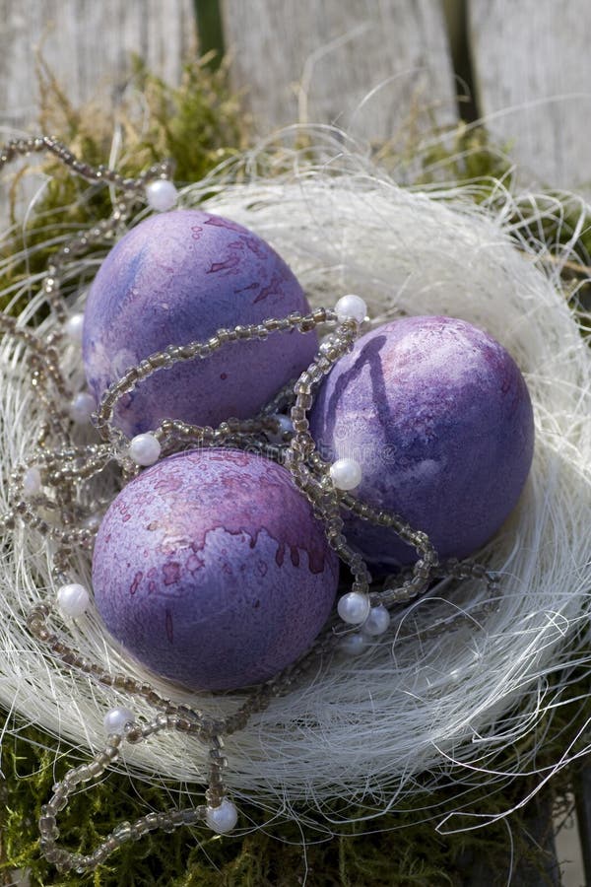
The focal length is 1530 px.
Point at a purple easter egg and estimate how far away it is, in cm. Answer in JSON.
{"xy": [428, 434], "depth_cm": 29.4}
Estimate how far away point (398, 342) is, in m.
0.303
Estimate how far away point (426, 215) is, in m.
0.343
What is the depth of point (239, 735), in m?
0.302
